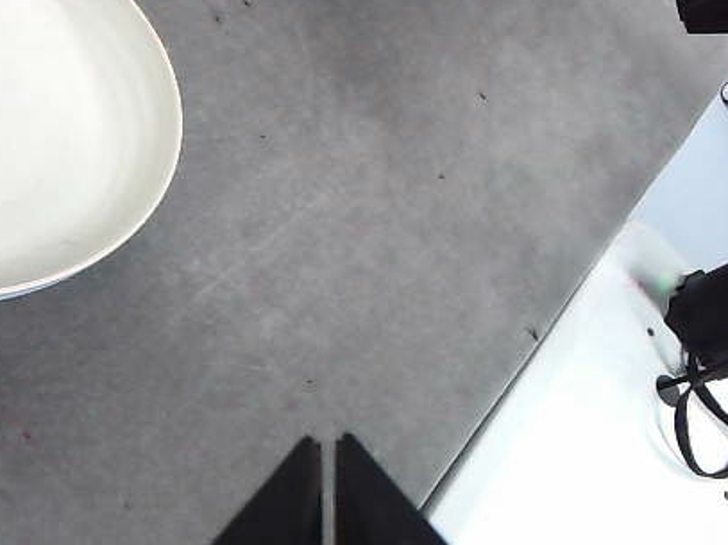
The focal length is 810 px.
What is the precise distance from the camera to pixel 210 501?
13.27 inches

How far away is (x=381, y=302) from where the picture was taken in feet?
1.385

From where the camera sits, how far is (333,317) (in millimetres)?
404

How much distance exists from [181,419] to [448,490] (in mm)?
138

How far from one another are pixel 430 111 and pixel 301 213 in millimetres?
127

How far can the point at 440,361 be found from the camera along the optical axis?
42.9 centimetres

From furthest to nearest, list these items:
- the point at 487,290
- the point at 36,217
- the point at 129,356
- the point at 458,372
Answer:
the point at 487,290
the point at 458,372
the point at 129,356
the point at 36,217

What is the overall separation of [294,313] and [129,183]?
108 mm

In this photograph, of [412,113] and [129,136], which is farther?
[412,113]

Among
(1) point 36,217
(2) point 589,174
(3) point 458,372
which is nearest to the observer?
(1) point 36,217

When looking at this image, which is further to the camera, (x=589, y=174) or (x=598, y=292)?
(x=589, y=174)

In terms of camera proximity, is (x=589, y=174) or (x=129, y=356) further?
(x=589, y=174)

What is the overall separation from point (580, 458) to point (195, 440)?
219 millimetres

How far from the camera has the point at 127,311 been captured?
0.347 meters

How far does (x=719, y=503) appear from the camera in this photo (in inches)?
19.47

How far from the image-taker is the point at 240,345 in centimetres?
37.1

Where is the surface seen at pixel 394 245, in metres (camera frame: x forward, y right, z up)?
(0.441, 0.016, 0.015)

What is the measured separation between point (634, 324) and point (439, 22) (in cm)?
23.0

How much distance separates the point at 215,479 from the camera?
0.342 m

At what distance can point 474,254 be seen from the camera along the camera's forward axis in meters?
0.471

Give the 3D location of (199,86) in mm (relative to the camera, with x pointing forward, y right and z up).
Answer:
(410, -84, 95)

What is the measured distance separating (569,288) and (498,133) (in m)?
0.109

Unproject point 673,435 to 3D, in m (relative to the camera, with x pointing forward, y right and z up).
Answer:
(0.495, 0.184, -0.097)
